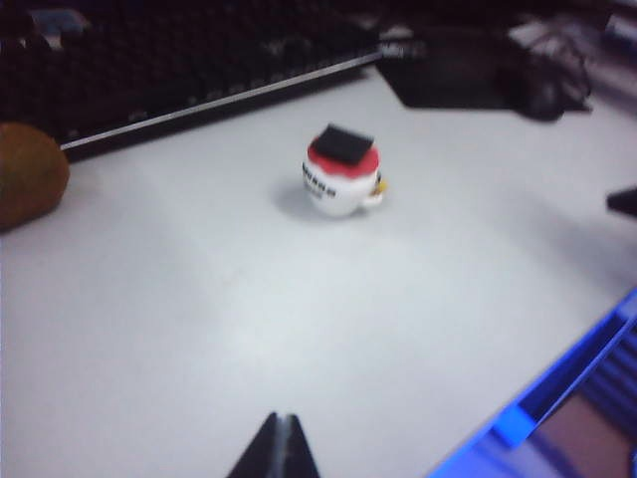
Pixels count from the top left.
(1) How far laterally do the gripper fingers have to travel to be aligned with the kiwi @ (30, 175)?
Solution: 16.9 centimeters left
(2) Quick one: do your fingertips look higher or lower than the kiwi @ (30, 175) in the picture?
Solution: lower
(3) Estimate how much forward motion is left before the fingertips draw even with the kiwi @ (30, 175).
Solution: 18.8 centimeters
